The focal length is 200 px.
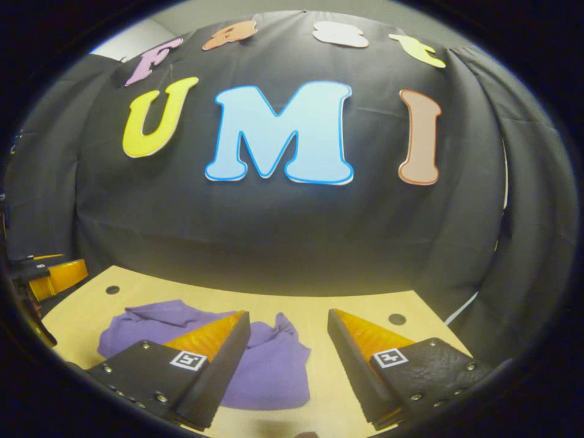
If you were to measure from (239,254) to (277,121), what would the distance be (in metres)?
0.390

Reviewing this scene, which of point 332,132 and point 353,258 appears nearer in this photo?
point 332,132

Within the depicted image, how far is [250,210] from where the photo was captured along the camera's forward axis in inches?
18.17

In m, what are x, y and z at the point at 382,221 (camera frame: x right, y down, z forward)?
(0.231, 0.007, 0.462)

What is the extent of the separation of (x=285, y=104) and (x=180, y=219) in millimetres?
436

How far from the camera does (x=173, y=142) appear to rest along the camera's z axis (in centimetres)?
43.7

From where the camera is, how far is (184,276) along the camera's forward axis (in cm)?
51.2

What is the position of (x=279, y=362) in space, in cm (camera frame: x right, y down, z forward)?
(-2.1, 29.1, 25.9)

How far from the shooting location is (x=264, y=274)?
502 mm

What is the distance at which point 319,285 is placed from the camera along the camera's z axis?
1.663 ft

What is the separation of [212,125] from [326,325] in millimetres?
642

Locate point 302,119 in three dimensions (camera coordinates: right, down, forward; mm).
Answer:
(24, -263, 401)

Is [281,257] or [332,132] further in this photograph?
[281,257]

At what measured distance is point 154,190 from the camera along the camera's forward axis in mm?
462

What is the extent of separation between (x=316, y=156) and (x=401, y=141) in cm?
23.3

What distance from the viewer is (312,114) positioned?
39.5cm

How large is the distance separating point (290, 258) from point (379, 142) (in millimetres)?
399

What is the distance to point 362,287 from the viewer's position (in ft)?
1.682

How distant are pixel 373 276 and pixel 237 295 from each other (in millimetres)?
394

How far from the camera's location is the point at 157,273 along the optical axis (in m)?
0.515
